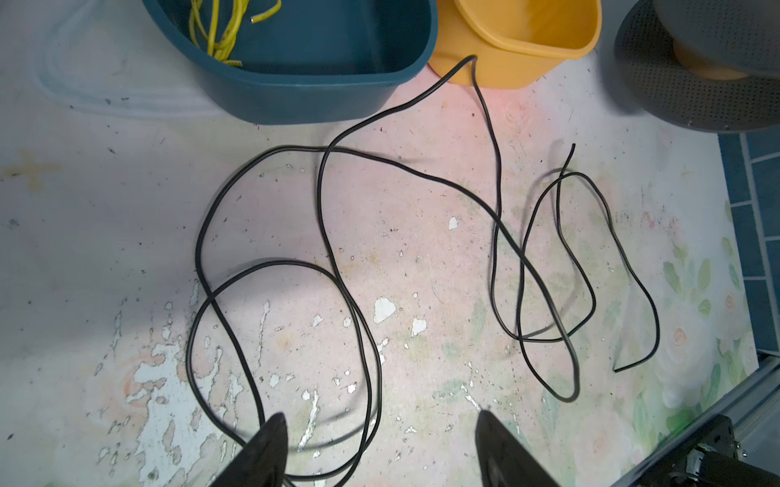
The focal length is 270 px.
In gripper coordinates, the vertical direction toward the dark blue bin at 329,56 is up.
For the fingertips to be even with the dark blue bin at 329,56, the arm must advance 204 millimeters.
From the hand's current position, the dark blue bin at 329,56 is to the left.
